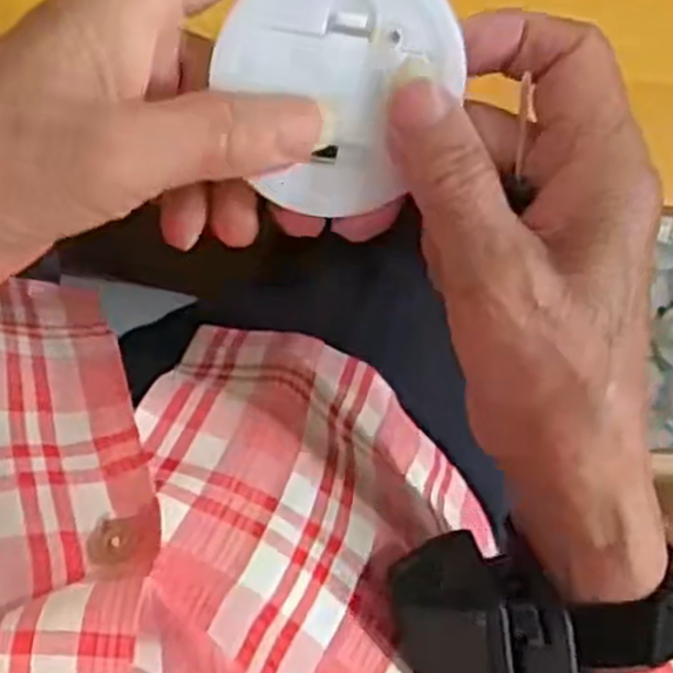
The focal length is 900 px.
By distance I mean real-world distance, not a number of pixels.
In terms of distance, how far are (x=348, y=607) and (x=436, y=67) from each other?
148mm

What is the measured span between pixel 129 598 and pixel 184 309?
0.735 feet

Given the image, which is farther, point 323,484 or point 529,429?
point 323,484

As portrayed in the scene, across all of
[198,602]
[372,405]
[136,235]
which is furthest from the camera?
[136,235]

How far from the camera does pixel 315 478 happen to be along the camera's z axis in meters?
0.269

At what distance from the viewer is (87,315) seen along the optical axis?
1.040 feet

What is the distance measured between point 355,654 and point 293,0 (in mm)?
174

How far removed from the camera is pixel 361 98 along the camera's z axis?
0.242 meters

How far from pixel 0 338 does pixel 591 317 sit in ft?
0.584

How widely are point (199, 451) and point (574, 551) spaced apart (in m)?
0.107

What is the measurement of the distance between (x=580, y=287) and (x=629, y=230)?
0.020 metres

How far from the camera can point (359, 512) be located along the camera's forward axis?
0.893 feet

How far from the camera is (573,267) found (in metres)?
0.230

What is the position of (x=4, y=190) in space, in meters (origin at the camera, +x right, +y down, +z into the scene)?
(-0.074, -0.032, 0.193)

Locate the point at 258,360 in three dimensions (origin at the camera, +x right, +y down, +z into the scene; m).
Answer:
(-0.028, 0.009, 0.322)

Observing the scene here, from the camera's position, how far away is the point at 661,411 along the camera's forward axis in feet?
2.898

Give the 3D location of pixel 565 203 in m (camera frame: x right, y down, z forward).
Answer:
(0.057, -0.033, 0.236)

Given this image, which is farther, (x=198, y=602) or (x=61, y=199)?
(x=198, y=602)

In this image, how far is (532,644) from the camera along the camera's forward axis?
240 millimetres

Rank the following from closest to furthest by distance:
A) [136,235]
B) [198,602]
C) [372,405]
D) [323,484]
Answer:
[198,602] < [323,484] < [372,405] < [136,235]

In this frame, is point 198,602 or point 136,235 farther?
point 136,235

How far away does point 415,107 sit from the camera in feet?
0.787

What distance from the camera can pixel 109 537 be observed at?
223 mm
